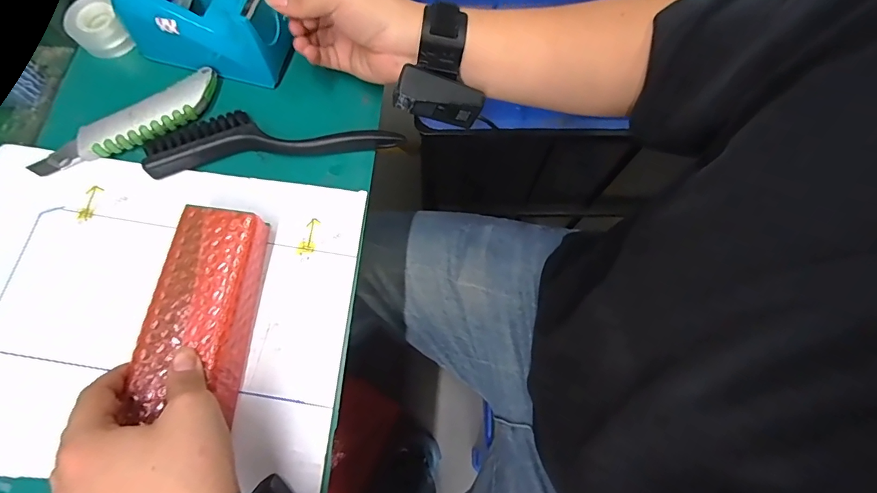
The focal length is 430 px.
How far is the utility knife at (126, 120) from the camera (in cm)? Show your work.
Opposite edges: (30, 171), (218, 79)
Physical size across the line of sight ≈ 18.4 cm
Size in pixels = √((218 - 30)² + (171 - 79)²) = 209 px
Distance = focal length · physical size / size in pixels = 430 · 18.4 / 209 = 37.9 cm
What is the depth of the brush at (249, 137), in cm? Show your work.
Opposite edges: (144, 171), (403, 135)
Physical size across the line of sight ≈ 23.1 cm
Size in pixels = √((403 - 144)² + (171 - 135)²) = 261 px
Distance = focal length · physical size / size in pixels = 430 · 23.1 / 261 = 38.1 cm
